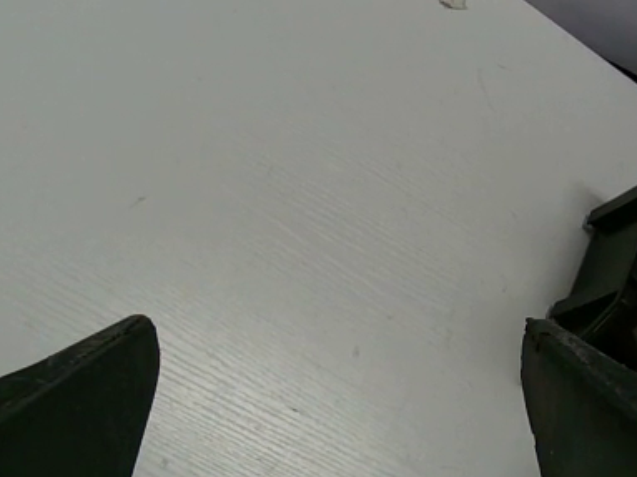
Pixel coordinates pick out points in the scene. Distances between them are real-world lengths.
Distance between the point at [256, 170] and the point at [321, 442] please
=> 17.0 cm
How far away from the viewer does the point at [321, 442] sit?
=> 36.4 cm
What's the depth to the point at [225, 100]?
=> 42.6 cm
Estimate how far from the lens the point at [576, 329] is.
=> 41.6 cm
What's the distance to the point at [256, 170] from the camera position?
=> 41.4 cm
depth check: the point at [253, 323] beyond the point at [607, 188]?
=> No
